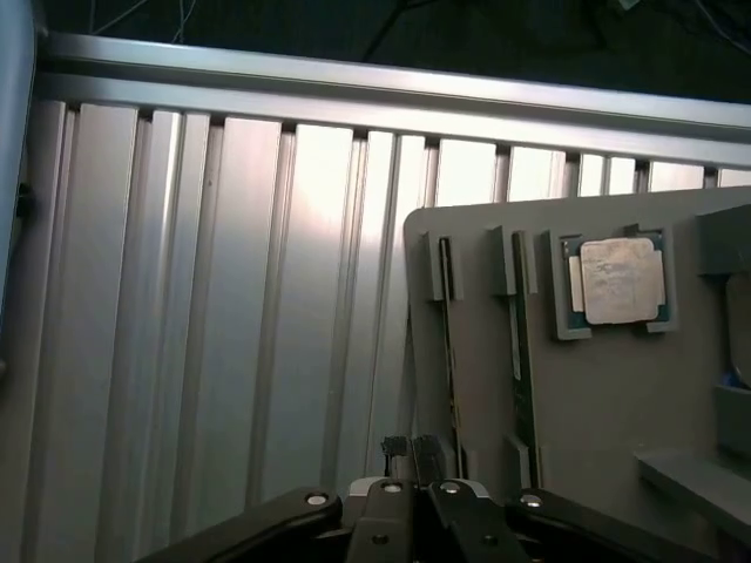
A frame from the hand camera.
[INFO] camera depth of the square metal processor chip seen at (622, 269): 0.236 m
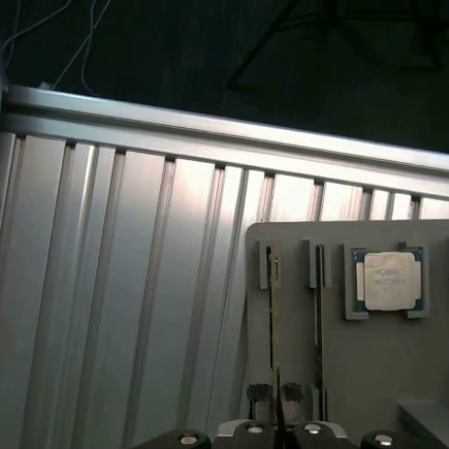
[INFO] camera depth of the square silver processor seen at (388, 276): 0.304 m
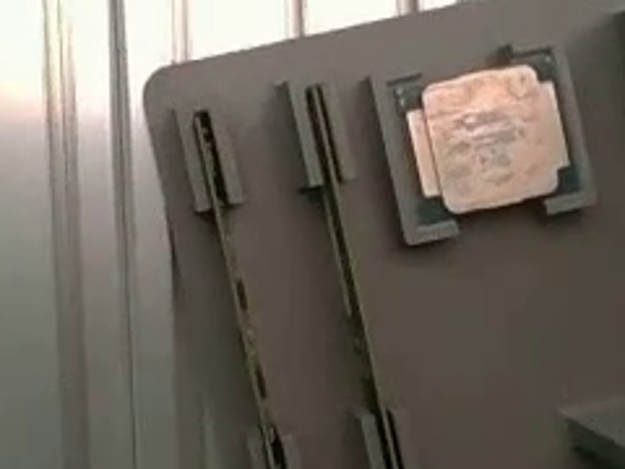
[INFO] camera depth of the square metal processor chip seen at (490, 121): 0.331 m
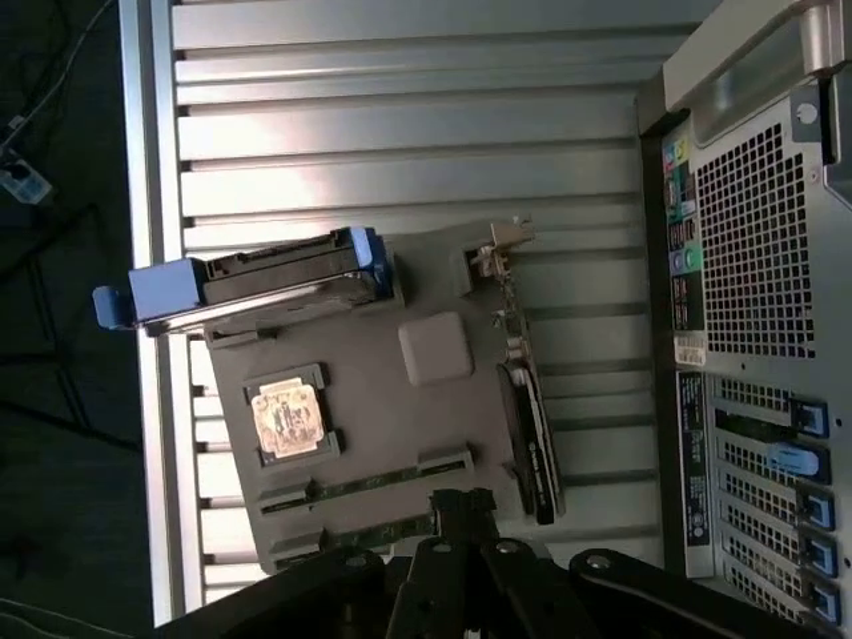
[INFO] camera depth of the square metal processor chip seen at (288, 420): 0.348 m
